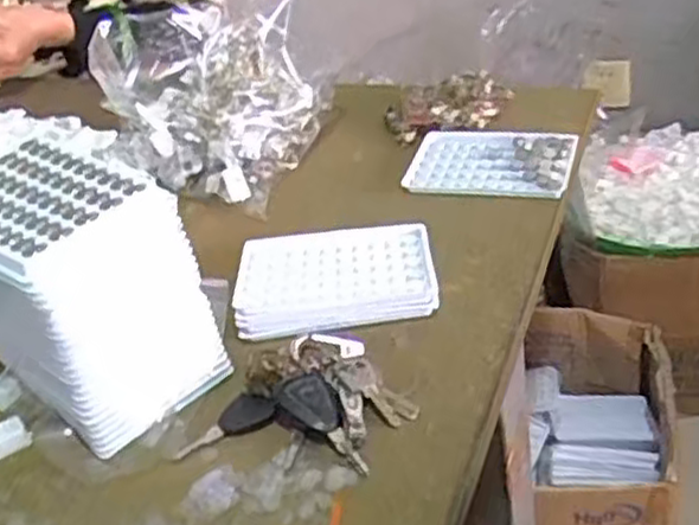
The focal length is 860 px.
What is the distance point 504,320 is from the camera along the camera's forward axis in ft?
1.770

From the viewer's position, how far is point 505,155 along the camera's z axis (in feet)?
2.310

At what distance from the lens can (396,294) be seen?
55.3cm

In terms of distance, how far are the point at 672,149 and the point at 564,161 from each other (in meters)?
0.757

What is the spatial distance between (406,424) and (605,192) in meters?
0.935

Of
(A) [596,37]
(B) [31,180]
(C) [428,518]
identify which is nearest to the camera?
(C) [428,518]

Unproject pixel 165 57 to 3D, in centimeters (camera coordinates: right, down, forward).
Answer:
(-18.7, -20.9, 87.7)

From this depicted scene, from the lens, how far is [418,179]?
0.695 m

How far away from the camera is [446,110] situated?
0.769m

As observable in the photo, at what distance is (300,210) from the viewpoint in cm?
69.1

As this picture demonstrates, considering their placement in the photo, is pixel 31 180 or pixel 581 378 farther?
pixel 581 378

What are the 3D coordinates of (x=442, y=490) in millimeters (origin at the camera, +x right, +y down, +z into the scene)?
(47, 114, 438)

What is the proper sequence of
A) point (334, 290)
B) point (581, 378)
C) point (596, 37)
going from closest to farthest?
point (334, 290) → point (581, 378) → point (596, 37)

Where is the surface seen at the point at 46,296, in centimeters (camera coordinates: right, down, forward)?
(-15.1, 1.7, 43.7)

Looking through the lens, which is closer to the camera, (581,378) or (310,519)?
(310,519)

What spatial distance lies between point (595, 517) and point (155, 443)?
58.8cm

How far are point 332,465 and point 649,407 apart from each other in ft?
2.397

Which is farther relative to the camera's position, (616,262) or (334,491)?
(616,262)

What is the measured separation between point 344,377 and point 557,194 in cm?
25.0

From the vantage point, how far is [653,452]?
1.019m

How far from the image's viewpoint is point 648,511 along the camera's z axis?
912 millimetres

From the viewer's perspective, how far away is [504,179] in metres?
0.675

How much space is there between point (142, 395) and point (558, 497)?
561mm
